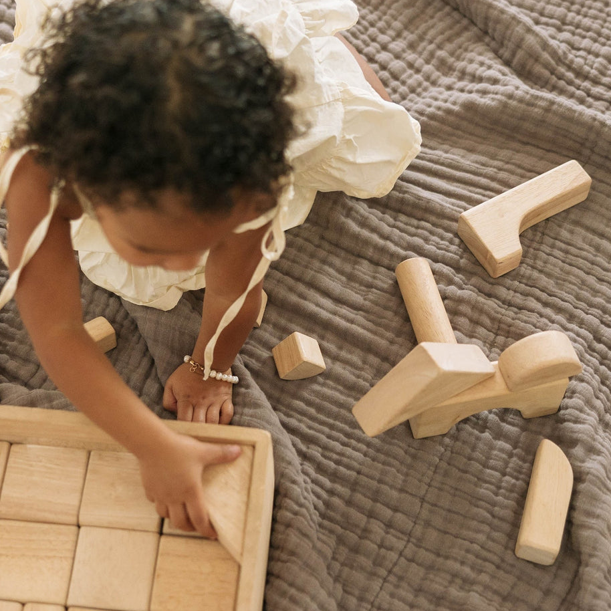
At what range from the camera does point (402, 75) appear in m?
1.00

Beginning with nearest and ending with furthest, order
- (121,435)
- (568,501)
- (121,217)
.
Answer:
(121,217) < (121,435) < (568,501)

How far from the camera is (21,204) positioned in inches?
25.2

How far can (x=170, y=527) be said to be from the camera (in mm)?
655

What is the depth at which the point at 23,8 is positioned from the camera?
0.79m

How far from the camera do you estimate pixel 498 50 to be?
1003 mm

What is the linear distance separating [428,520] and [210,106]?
492 millimetres

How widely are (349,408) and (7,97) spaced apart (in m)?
0.47

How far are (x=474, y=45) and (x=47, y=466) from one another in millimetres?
741

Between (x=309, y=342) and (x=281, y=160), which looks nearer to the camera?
(x=281, y=160)

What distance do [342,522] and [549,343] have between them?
274mm

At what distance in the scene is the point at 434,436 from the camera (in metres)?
0.82

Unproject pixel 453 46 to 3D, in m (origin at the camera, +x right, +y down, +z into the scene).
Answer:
(0.20, -0.35, 1.01)

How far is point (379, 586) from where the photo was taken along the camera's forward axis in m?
0.76

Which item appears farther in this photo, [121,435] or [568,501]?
[568,501]

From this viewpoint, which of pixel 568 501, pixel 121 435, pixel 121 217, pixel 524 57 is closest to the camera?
pixel 121 217

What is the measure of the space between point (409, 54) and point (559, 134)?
22 cm

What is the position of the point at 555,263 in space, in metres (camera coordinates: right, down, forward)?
(0.30, -0.05, 0.91)

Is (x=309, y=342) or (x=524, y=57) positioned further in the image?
(x=524, y=57)

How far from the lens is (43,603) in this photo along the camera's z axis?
0.64m

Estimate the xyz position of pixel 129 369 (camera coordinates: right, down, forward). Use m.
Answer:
(-0.19, 0.07, 0.84)

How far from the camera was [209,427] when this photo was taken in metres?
0.67

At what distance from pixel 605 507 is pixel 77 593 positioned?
50cm
